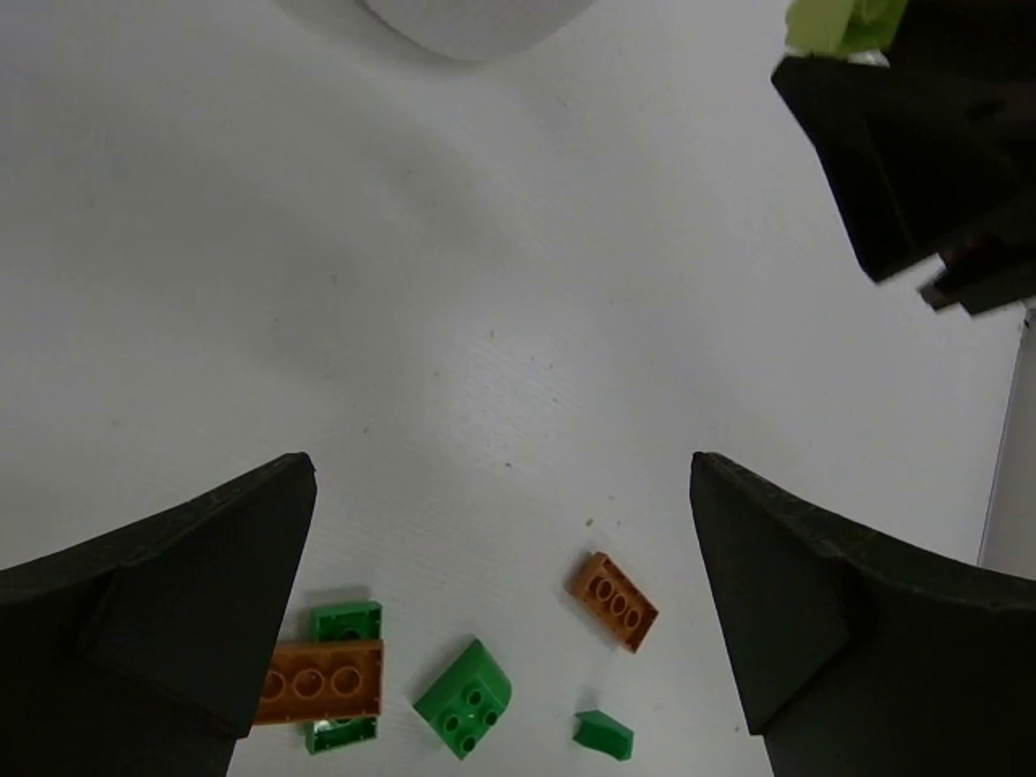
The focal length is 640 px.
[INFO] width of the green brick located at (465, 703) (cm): 5
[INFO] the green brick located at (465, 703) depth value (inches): 13
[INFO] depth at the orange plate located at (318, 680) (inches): 11
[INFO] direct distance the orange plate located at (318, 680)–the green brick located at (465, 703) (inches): 3
